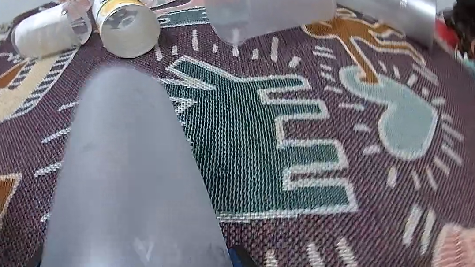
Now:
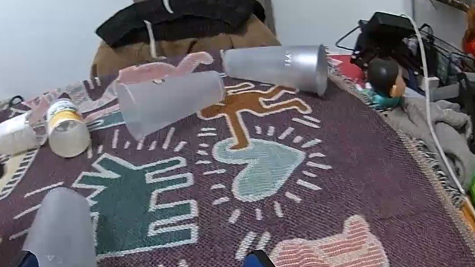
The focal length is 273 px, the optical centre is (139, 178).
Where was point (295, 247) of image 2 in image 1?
[453, 237]
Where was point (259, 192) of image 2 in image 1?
[409, 149]
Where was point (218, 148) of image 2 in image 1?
[346, 76]
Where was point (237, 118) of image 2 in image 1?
[353, 46]
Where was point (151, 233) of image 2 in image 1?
[287, 185]
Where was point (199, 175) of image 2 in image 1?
[333, 106]
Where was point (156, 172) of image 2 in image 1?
[272, 91]
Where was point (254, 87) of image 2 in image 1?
[356, 16]
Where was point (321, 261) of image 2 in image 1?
[471, 260]
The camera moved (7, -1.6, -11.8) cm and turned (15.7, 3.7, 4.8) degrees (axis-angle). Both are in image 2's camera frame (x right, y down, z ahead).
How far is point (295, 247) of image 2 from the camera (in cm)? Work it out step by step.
Same point in image 1: (453, 237)
Lens distortion: too large to triangulate
Depth by eye ≈ 19.8 cm
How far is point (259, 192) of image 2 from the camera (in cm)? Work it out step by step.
Same point in image 1: (409, 149)
Lens distortion: too large to triangulate
Depth by eye ≈ 25.8 cm
